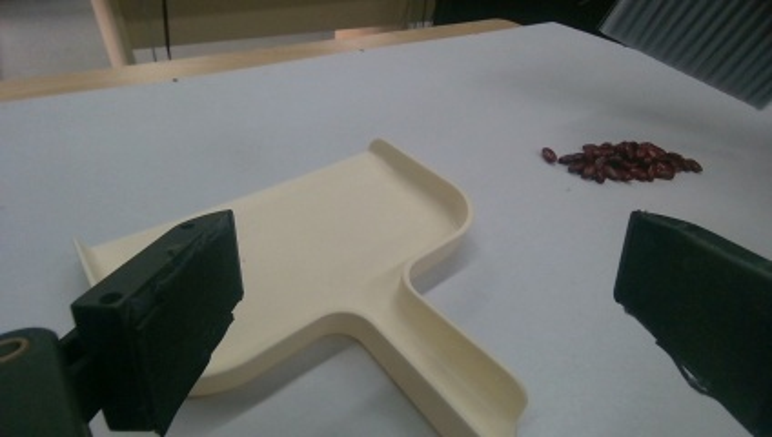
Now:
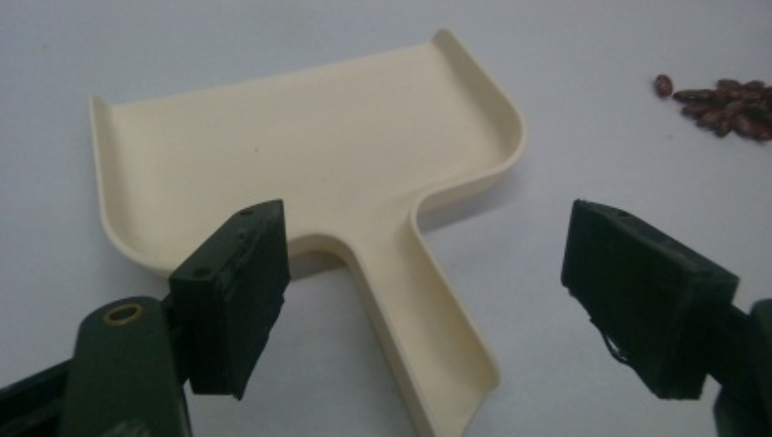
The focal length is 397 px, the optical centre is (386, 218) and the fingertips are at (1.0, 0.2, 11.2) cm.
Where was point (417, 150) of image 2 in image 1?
[386, 232]
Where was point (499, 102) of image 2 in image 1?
[440, 184]
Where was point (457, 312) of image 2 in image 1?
[474, 350]
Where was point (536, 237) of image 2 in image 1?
[505, 283]
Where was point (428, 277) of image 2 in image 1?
[437, 330]
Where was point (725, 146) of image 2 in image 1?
[606, 189]
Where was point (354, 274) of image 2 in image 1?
[367, 346]
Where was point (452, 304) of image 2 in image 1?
[467, 346]
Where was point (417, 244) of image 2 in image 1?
[420, 303]
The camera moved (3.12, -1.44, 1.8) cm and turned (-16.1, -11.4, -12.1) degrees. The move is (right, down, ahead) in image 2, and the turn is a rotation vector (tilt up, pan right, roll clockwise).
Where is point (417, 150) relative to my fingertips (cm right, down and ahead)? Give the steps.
Same point in image 1: (386, 232)
Lens distortion: small
Corrected for the turn = (386, 232) rotated by (16.1, 11.4, 12.1) degrees = (476, 126)
Disparity in x = 476 - 417 = 59 px
Pixels from centre = 476 - 386 = 90 px
Depth = (focal length × move right - pixels from centre × move ahead) / disparity = (397 × 3.12 - 90 × 1.8) / 59 = (1238.64 - 162) / 59 = 1076.64 / 59 = 18.2 cm
Right of the camera = (x - centre x) × depth / focal length = (417 - 386) × 18.2 / 397 = 1.4 cm
Down from the camera = (y - centre y) × depth / focal length = (150 - 218) × 18.2 / 397 = -3.1 cm
Offset = (right, down, depth) - fingertips = (1.4, -3.1, 18.2) - (1.0, 0.2, 11.2) = (0.4, -3.3, 7.0) cm
Between the fingers? no
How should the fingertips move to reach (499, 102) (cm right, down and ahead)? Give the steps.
Same point in image 1: (440, 184)
Lens distortion: small
Corrected for the turn = (440, 184) rotated by (16.1, 11.4, 12.1) degrees = (550, 84)
Disparity in x = 550 - 499 = 51 px
Pixels from centre = 550 - 386 = 164 px
Depth = (focal length × move right - pixels from centre × move ahead) / disparity = (397 × 3.12 - 164 × 1.8) / 51 = (1238.64 - 295.2) / 51 = 943.44 / 51 = 18.5 cm
Right of the camera = (x - centre x) × depth / focal length = (499 - 386) × 18.5 / 397 = 5.3 cm
Down from the camera = (y - centre y) × depth / focal length = (102 - 218) × 18.5 / 397 = -5.4 cm
Offset = (right, down, depth) - fingertips = (5.3, -5.4, 18.5) - (1.0, 0.2, 11.2) = (4.3, -5.6, 7.3) cm
Between the fingers? no
